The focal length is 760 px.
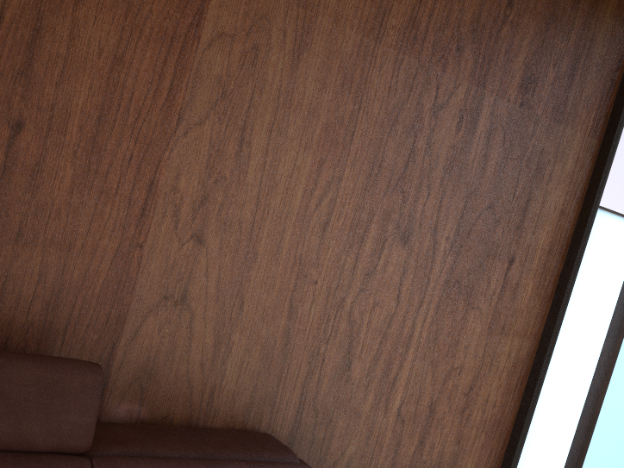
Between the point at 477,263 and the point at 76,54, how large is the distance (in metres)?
1.53

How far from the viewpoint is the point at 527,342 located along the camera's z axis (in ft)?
9.56

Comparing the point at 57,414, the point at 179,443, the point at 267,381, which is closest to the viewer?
the point at 57,414

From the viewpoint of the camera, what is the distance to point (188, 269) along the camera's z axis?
2063 millimetres

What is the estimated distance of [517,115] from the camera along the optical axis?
2.65 meters

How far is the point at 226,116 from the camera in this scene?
204 cm

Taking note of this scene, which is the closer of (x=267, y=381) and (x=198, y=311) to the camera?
(x=198, y=311)

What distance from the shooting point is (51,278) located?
1.86 m

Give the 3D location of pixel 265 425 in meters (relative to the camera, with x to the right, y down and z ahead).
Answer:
(-0.14, 0.58, 2.31)

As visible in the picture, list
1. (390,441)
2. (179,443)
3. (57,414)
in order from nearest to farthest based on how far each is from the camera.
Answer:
1. (57,414)
2. (179,443)
3. (390,441)

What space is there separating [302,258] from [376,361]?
488 millimetres

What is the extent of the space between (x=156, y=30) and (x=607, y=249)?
1.82 meters

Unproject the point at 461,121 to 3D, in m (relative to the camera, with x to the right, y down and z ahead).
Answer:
(0.48, -0.36, 2.51)

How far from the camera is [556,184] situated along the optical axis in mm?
2826

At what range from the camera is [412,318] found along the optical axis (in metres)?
2.56

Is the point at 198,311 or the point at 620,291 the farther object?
the point at 620,291

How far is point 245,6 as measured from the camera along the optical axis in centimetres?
201

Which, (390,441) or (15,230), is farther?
(390,441)

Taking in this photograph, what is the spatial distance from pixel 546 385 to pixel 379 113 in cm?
130

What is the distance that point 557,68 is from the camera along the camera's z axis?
271 cm

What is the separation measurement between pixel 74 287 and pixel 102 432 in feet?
1.22

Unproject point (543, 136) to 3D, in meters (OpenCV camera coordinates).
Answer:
(0.81, -0.34, 2.74)

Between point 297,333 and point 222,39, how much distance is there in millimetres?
889
